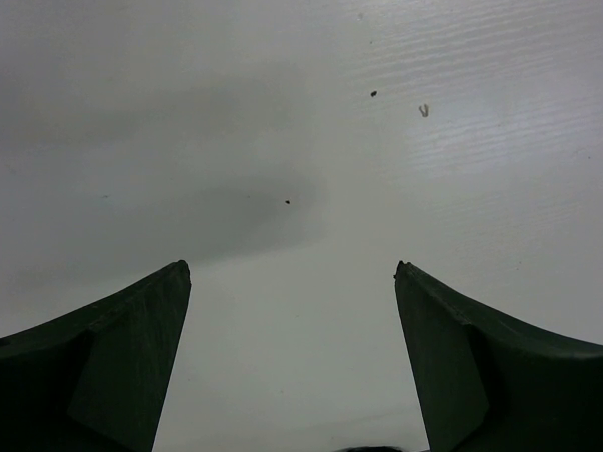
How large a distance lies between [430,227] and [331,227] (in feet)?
0.203

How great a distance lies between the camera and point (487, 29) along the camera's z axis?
0.179 metres

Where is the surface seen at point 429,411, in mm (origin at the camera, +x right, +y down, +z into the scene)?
(36, 53, 110)

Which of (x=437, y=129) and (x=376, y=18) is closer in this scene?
(x=376, y=18)

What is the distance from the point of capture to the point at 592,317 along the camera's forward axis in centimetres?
29.6

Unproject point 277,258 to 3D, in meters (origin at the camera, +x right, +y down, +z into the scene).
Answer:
(-0.015, 0.021, 0.246)

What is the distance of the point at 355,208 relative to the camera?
0.230 metres

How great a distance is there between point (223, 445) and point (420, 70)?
0.350m

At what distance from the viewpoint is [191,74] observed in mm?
183

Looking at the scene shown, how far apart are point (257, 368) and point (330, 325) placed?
7.1 centimetres

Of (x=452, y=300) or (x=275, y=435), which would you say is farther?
(x=275, y=435)

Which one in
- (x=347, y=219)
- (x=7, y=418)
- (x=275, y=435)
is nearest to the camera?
(x=7, y=418)

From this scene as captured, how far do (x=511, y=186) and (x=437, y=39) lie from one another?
0.100 metres

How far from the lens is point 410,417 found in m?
0.354

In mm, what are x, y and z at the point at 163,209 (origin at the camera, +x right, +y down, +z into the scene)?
(-78, -10, 222)

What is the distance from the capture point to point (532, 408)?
0.061 meters

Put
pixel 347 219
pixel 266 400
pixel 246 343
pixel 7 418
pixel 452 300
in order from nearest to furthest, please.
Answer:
1. pixel 7 418
2. pixel 452 300
3. pixel 347 219
4. pixel 246 343
5. pixel 266 400

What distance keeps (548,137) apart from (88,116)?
242mm

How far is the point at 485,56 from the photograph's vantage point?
0.610 feet

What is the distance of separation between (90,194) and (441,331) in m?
0.195

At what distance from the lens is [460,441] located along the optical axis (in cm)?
8.8

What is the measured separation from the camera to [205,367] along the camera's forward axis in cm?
29.8

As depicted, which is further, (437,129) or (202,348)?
(202,348)
